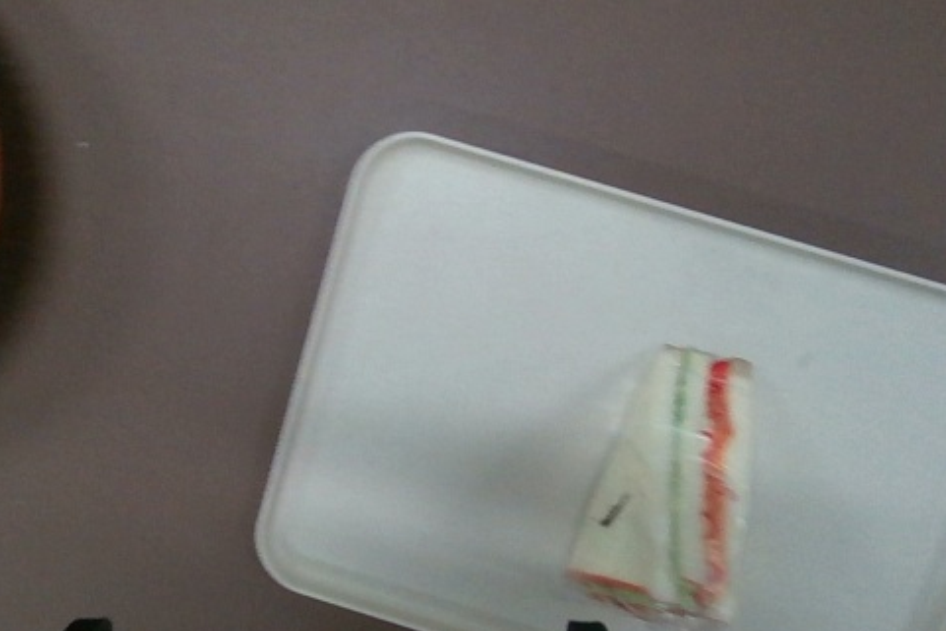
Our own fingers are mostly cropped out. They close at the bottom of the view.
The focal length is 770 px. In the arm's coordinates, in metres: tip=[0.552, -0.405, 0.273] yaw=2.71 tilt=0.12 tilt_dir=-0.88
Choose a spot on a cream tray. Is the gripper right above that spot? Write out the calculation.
Cream tray: pixel (457, 398)
Going straight down, the gripper lands at: (427, 424)
Offset right in the image ~ 0.017 m
Offset up in the image ~ 0.014 m
Image right, in the arm's axes = (cos(yaw), sin(yaw)) = (cos(2.71), sin(2.71)) = (-0.908, 0.418)
Image up, in the arm's axes = (-sin(yaw), cos(yaw)) = (-0.418, -0.908)
Move = offset right * image right + offset up * image up = 0.017 * (-0.908, 0.418) + 0.014 * (-0.418, -0.908) = (-0.021, -0.006) m
Goal = tip + move = (0.552, -0.405) + (-0.021, -0.006) = (0.531, -0.411) m
Length of the move = sqrt((-0.021)**2 + (-0.006)**2) = 0.022 m
Lined up (within 0.02 m)? 0.022 >= 0.02, so no
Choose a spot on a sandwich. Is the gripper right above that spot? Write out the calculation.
Sandwich: pixel (677, 482)
Going straight down, the gripper lands at: (427, 424)
Offset right in the image ~ 0.132 m
Offset up in the image ~ -0.027 m
Image right, in the arm's axes = (cos(yaw), sin(yaw)) = (cos(2.71), sin(2.71)) = (-0.908, 0.418)
Image up, in the arm's axes = (-sin(yaw), cos(yaw)) = (-0.418, -0.908)
Move = offset right * image right + offset up * image up = 0.132 * (-0.908, 0.418) + (-0.027) * (-0.418, -0.908) = (-0.109, 0.080) m
Goal = tip + move = (0.552, -0.405) + (-0.109, 0.080) = (0.443, -0.325) m
Length of the move = sqrt((-0.109)**2 + 0.080**2) = 0.135 m
Lined up (within 0.02 m)? 0.135 >= 0.02, so no
